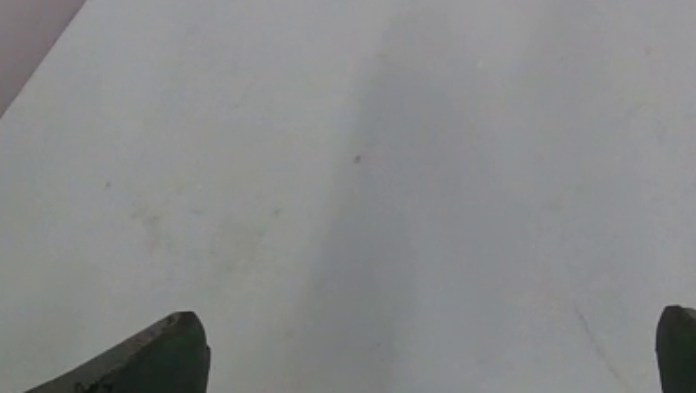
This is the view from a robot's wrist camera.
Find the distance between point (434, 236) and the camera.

About 10.3 in.

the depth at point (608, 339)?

Its depth is about 9.0 in.

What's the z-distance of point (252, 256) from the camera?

That's 10.6 in.

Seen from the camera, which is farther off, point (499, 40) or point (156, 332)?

Point (499, 40) is the farther one.

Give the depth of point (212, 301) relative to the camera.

Maybe 10.4 in.

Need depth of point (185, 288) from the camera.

The depth is 10.5 in.

